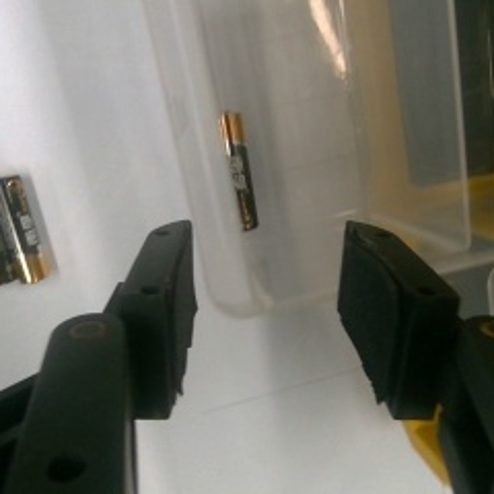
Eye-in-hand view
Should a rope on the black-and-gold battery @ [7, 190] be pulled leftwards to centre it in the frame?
no
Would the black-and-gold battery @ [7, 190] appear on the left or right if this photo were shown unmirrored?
left
